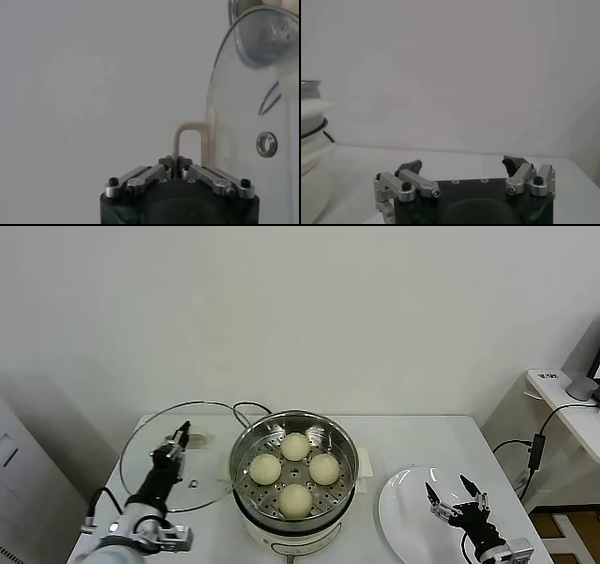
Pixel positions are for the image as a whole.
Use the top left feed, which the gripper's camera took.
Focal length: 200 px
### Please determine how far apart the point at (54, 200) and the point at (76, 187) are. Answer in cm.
7

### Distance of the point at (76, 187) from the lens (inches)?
22

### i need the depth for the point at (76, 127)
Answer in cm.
55

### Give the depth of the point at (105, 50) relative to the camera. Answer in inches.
22

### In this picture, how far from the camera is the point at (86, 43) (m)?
0.55

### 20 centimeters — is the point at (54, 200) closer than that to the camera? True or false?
false

